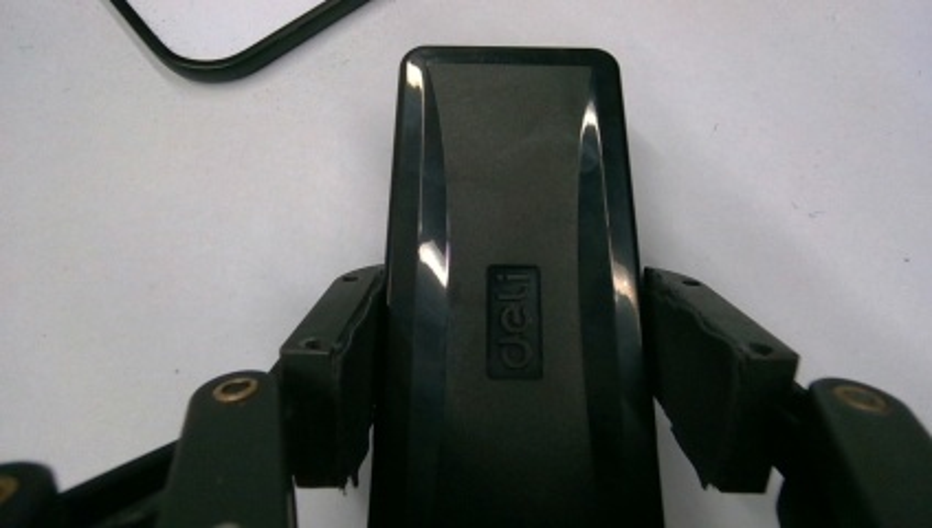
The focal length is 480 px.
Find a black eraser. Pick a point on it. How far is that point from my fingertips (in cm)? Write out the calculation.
Where the fingertips would meet: at (503, 291), depth ≈ 11.2 cm
Black eraser: at (511, 273), depth ≈ 8.0 cm
Ahead = object depth - fingertip depth = 8.0 - 11.2 = -3.2 cm
Right of the fingertips ≈ -0.1 cm
Down from the fingertips ≈ -0.5 cm
Straight-line distance = sqrt(ahead^2 + right^2 + down^2) = sqrt((-3.2)^2 + (-0.1)^2 + (-0.5)^2) = 3.2 cm
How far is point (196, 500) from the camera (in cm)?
4.5
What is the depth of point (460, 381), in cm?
7.5
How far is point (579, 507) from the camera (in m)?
0.070
